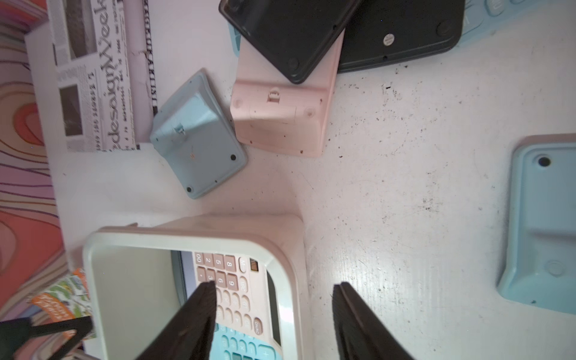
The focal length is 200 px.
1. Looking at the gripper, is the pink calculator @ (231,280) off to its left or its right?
My answer: left.
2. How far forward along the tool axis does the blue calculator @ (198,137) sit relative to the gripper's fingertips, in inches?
Around 8.6in to go.
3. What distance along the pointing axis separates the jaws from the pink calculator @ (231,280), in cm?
Approx. 10.0cm.
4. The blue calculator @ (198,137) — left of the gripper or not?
Yes
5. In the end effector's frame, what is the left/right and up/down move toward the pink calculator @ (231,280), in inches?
The gripper should go 2.2in to the left and 4.6in down.
